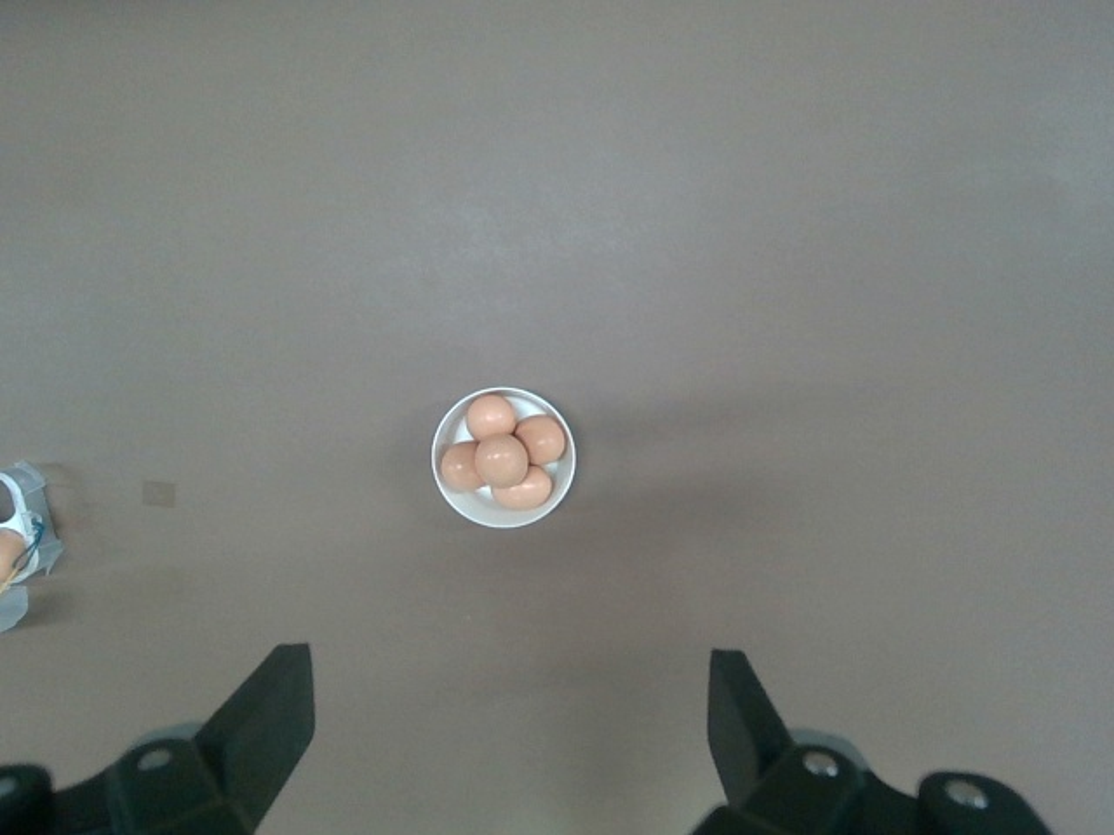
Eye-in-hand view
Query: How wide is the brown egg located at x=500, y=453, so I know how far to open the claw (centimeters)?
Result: 4.2 cm
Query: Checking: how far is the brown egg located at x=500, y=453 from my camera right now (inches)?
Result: 21.1 in
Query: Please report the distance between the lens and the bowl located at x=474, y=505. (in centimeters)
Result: 57.4 cm
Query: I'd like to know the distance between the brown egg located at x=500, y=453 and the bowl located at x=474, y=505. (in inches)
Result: 2.6 in
